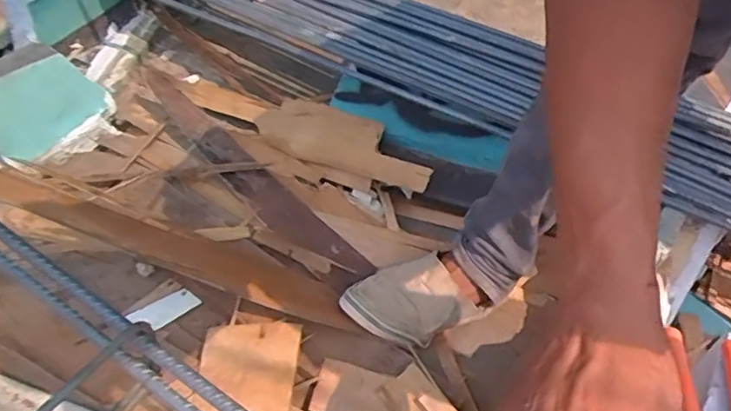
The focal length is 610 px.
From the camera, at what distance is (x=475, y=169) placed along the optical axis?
88.7 cm

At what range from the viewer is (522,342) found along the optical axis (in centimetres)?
75.0

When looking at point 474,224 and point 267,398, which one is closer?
point 267,398

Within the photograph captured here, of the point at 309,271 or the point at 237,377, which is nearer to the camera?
the point at 237,377

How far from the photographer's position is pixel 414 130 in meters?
0.908

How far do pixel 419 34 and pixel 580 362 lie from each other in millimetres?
632

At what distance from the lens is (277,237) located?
80.6 cm

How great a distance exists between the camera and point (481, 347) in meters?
0.747

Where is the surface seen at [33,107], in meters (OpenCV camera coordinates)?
(-0.502, -0.148, 0.956)

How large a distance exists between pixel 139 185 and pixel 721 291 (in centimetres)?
77.9

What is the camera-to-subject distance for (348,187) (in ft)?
2.911

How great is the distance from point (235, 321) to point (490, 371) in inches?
11.91

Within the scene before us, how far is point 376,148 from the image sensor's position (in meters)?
0.871

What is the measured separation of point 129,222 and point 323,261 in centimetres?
24.5

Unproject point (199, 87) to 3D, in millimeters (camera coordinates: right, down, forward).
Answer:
(-276, -197, 1040)

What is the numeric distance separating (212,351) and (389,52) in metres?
0.461

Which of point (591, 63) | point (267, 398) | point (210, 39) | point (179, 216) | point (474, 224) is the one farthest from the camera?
point (210, 39)

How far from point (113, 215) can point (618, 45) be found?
519 mm

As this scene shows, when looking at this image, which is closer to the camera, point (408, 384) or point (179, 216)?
point (408, 384)

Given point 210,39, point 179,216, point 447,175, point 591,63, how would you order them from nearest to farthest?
point 591,63
point 179,216
point 447,175
point 210,39

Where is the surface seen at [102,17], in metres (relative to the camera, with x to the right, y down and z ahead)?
(-0.458, -0.327, 1.098)

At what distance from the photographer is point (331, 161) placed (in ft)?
2.928

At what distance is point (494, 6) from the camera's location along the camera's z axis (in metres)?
1.212
